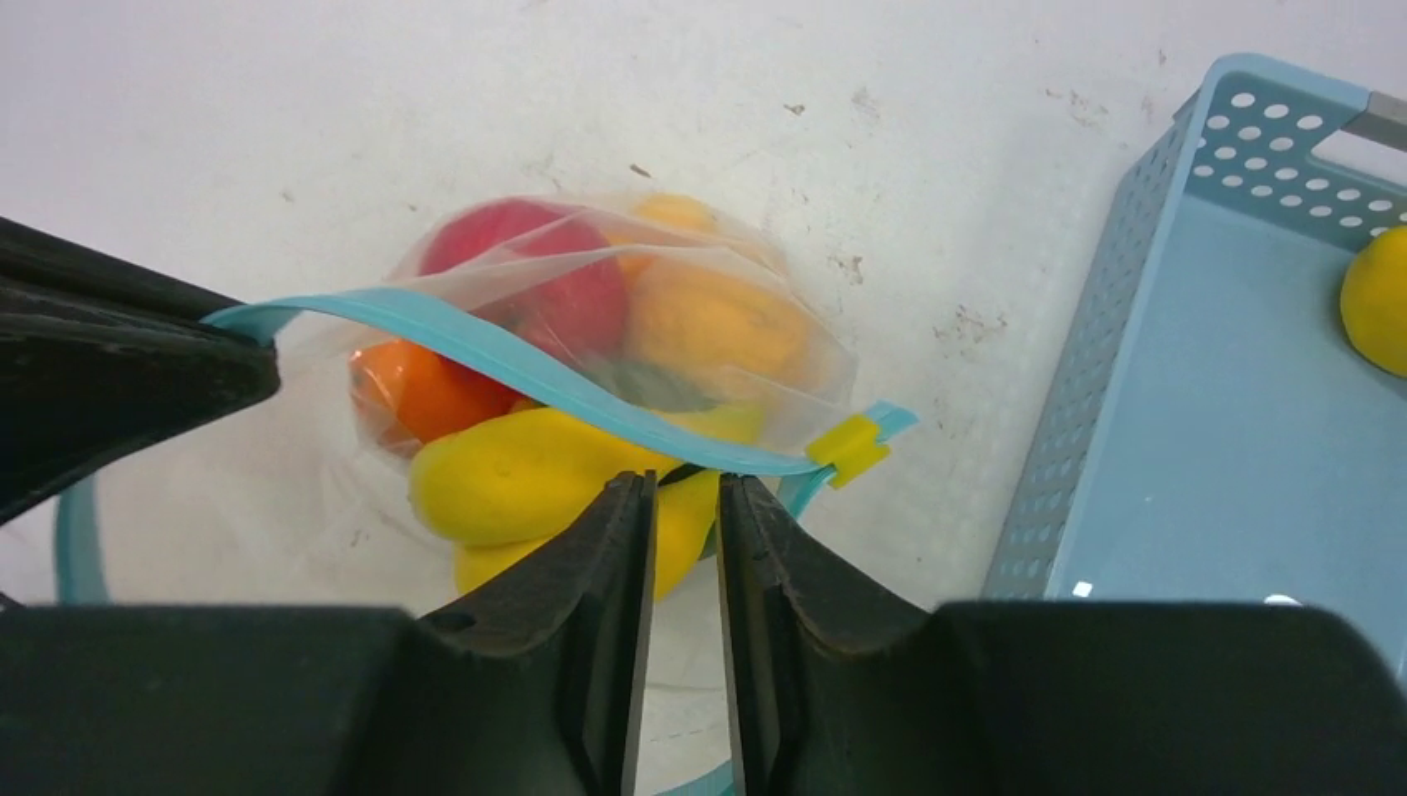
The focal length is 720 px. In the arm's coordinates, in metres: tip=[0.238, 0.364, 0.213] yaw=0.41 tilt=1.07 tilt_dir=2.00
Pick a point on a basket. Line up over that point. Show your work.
Basket: at (1213, 485)
Where the gripper would land: (692, 500)
Offset right in the picture: about 0.250 m
Offset up in the picture: about 0.016 m
Picture right, in the arm's axes = (cos(yaw), sin(yaw)) = (cos(0.41), sin(0.41)) = (0.917, 0.399)
Picture up, in the arm's axes = (-sin(yaw), cos(yaw)) = (-0.399, 0.917)
Move = offset right * picture right + offset up * picture up = 0.250 * (0.917, 0.399) + 0.016 * (-0.399, 0.917) = (0.223, 0.114) m
Goal = tip + move = (0.238, 0.364) + (0.223, 0.114) = (0.461, 0.478) m
Distance to move = sqrt(0.223^2 + 0.114^2) = 0.250 m
Lined up before the move (within 0.02 m)? 0.250 >= 0.02, so no
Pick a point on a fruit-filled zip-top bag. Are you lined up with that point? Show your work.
Fruit-filled zip-top bag: at (588, 340)
Where the gripper would land: (692, 500)
Offset right in the picture: about -0.040 m
Offset up in the picture: about 0.061 m
Picture right, in the arm's axes = (cos(yaw), sin(yaw)) = (cos(0.41), sin(0.41)) = (0.917, 0.399)
Picture up, in the arm's axes = (-sin(yaw), cos(yaw)) = (-0.399, 0.917)
Move = offset right * picture right + offset up * picture up = -0.040 * (0.917, 0.399) + 0.061 * (-0.399, 0.917) = (-0.061, 0.040) m
Goal = tip + move = (0.238, 0.364) + (-0.061, 0.040) = (0.177, 0.404) m
Distance to move = sqrt((-0.061)^2 + 0.040^2) = 0.073 m
Lined up (within 0.02 m)? 0.073 >= 0.02, so no
